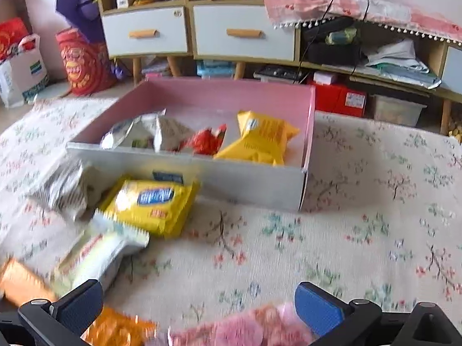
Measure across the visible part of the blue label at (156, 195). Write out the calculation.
Physical size ≈ 3.2 cm
Opposite edges: (137, 198), (173, 194)
Apparent size = √((173 - 137)² + (198 - 194)²) = 36 px
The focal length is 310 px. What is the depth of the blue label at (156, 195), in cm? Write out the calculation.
Distance = focal length · physical size / apparent size = 310 · 3.2 / 36 = 27.6 cm
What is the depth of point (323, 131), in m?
0.369
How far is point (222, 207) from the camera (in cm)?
27.9
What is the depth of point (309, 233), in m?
0.251
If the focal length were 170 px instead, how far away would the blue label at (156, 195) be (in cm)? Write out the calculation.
Distance = focal length · physical size / apparent size = 170 · 3.2 / 36 = 15.1 cm
